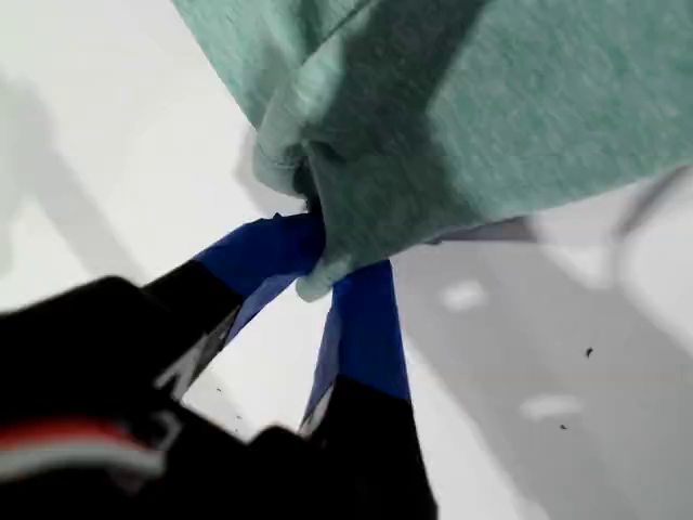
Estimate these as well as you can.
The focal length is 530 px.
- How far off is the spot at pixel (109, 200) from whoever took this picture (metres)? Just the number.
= 0.183
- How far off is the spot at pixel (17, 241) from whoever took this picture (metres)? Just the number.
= 0.233
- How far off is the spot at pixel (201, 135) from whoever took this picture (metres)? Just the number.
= 0.142
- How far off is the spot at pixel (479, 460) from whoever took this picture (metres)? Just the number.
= 0.164
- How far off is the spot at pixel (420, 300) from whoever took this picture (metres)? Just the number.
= 0.136
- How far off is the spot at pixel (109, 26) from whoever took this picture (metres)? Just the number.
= 0.135
